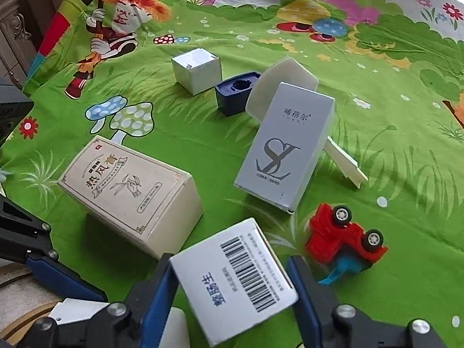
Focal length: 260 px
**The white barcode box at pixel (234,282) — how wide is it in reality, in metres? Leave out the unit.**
0.038

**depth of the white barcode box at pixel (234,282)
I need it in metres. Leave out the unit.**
0.095

